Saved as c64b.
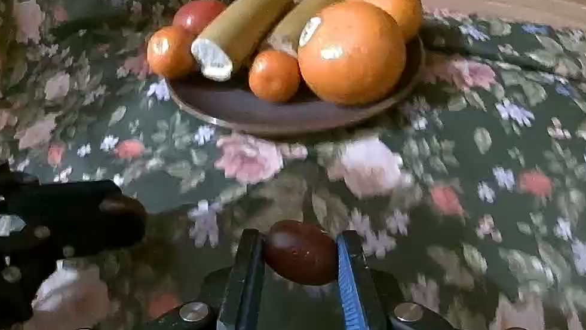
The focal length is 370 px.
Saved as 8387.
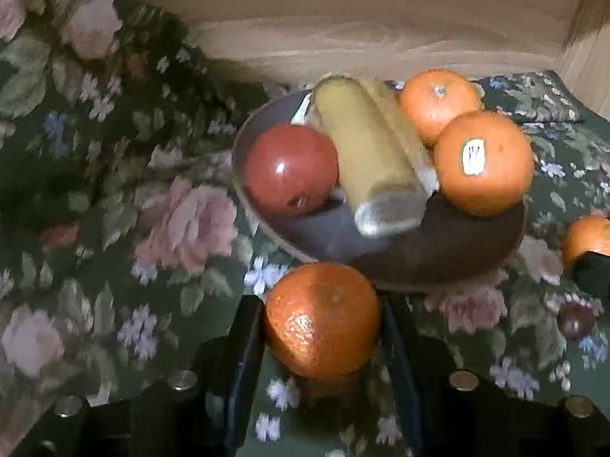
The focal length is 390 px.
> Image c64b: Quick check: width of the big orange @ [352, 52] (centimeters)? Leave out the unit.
5.7
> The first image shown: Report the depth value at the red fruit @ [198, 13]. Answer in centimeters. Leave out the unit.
24.8
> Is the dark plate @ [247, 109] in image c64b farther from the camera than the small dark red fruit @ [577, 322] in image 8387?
yes
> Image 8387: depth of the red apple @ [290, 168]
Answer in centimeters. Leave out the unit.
18.7
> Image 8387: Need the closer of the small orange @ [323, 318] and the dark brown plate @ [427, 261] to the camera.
small orange
